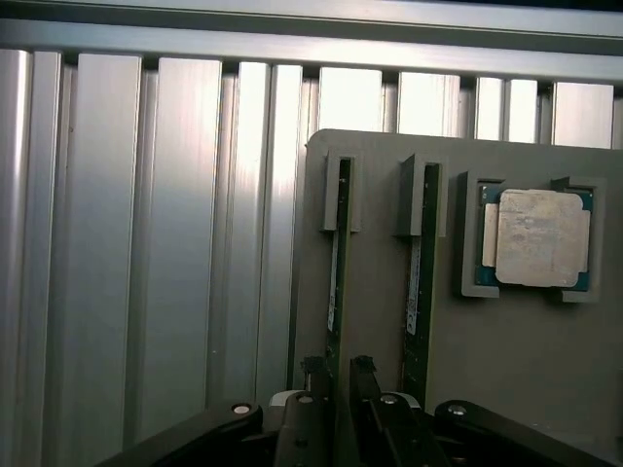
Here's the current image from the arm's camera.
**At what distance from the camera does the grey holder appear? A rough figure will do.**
184 mm

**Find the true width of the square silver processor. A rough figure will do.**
43 mm

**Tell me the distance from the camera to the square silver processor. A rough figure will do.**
171 mm

